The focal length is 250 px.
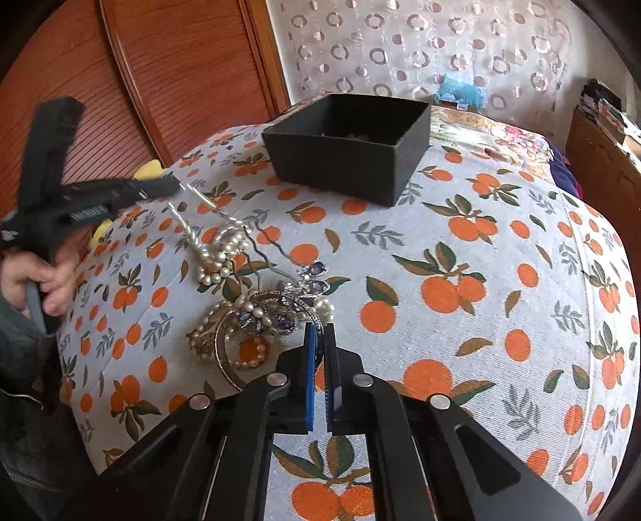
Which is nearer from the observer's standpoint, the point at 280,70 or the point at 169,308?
the point at 169,308

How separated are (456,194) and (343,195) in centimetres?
10.4

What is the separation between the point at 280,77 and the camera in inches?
68.17

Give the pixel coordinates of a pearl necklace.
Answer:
[218, 257]

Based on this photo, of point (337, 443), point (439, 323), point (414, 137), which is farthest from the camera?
point (414, 137)

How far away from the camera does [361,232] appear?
0.182 metres

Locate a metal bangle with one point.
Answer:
(224,357)

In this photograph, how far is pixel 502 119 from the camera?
1.212m

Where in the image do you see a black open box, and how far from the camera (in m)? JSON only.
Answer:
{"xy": [349, 152], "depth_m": 0.169}

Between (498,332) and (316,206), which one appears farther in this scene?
(316,206)

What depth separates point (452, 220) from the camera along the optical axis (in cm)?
17.4

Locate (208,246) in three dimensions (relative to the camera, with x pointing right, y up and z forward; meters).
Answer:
(-0.100, 0.022, 0.206)

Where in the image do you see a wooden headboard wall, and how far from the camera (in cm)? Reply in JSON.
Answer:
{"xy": [180, 80], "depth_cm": 64.2}

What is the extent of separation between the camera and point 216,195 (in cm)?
25.5

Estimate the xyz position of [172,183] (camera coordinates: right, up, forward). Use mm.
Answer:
(-133, 79, 186)

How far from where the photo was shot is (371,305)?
0.484ft

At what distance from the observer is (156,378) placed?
14.0cm

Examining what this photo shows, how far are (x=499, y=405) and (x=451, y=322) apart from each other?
61 millimetres

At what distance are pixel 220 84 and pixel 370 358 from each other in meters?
1.226

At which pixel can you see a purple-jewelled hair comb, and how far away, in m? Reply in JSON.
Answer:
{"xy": [312, 286], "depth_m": 0.153}

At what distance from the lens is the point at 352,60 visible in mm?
1445

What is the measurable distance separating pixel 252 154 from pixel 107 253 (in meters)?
0.252
